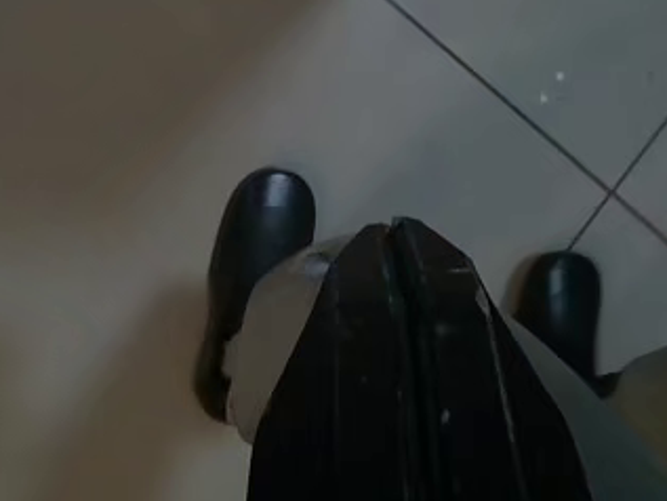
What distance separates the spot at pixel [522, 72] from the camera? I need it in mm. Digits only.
672
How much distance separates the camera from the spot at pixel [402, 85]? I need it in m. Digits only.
0.653
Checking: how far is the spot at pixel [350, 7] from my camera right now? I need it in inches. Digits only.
24.9
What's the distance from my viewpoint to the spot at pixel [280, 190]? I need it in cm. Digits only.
62.9
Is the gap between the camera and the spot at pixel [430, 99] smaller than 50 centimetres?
No.
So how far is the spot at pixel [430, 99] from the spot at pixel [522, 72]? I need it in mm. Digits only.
82
